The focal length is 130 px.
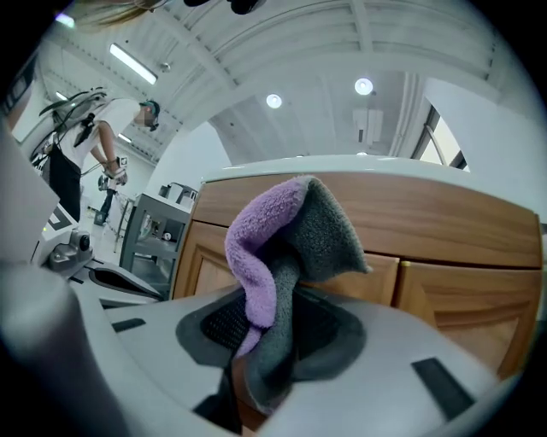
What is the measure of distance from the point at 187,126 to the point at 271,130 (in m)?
3.486

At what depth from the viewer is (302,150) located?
17.285 ft

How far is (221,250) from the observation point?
15.0cm

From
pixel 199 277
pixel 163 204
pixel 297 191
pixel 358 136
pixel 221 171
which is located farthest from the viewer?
pixel 358 136

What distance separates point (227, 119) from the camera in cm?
430.4

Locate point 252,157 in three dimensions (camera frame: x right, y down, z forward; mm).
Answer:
(-1022, -3229, 6022)

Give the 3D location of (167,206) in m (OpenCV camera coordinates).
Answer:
(-0.669, -0.095, 0.687)

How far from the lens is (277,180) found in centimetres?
14.0

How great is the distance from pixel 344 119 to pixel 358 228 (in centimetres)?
542.0

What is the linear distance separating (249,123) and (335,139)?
3.527 m

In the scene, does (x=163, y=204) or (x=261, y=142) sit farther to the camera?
(x=261, y=142)

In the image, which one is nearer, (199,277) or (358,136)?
(199,277)

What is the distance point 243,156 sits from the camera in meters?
5.880

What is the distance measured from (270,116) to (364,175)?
5.645 metres

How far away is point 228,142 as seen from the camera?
5093 millimetres

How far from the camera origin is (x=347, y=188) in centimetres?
10.3

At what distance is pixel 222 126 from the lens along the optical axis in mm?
4640

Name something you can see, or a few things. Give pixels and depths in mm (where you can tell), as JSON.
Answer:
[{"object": "cabinet", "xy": [444, 230]}, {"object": "cloth", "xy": [282, 255], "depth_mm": 96}]
